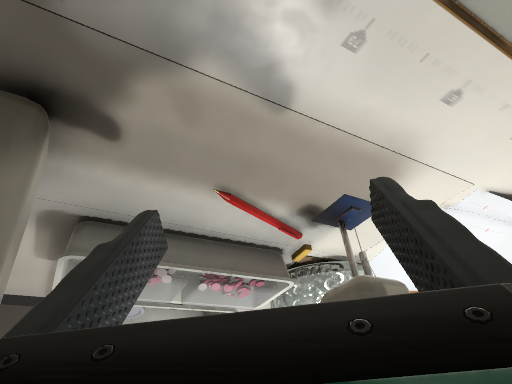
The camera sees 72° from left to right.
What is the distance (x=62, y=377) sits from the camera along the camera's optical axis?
65 millimetres

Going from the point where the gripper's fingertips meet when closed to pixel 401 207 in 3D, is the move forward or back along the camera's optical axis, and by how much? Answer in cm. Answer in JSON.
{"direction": "back", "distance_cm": 4.8}

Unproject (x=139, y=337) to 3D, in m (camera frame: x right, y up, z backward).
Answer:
(-0.024, -0.030, -0.072)

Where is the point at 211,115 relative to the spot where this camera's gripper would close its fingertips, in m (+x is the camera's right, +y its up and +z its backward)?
(-0.037, 0.068, -0.069)

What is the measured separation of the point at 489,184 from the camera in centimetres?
36.7

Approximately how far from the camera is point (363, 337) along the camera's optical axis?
0.062 metres

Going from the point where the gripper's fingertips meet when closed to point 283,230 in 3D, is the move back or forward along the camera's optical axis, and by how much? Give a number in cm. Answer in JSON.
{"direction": "forward", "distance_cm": 19.6}

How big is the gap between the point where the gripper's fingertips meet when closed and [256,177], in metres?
0.136

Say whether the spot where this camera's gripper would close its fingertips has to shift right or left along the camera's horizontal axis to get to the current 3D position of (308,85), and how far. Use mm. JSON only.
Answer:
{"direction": "right", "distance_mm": 32}

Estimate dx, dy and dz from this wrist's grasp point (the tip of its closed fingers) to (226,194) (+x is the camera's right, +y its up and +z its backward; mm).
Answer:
(-32, 10, -141)

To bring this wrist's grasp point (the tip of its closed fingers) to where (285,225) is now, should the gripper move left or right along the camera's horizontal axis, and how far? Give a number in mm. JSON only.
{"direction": "right", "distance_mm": 28}

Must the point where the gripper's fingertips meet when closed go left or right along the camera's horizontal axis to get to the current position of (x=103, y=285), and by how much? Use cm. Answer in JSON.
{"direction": "left", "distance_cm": 5.9}

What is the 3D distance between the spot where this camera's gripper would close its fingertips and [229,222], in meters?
0.196

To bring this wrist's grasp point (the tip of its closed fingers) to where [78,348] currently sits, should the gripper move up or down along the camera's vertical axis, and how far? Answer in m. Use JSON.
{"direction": "down", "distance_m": 0.020}

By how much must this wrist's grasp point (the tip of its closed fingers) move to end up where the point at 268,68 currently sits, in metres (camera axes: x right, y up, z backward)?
(0.004, 0.093, -0.042)

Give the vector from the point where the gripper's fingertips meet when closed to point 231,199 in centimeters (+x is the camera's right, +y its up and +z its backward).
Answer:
(-2.7, 0.5, -14.4)

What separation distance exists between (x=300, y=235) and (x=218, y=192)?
0.128m

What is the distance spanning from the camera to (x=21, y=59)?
0.675 ft
